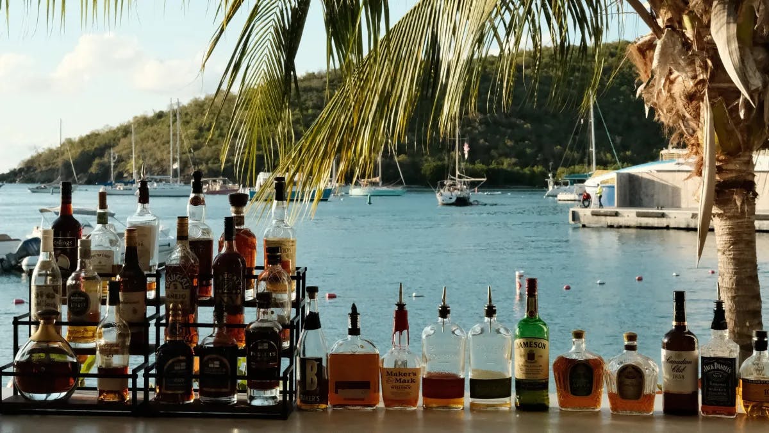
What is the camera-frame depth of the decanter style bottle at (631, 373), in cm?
203.3
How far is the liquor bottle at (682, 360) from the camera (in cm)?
202.3
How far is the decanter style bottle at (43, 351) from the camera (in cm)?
201.6
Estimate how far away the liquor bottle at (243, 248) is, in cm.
219.1
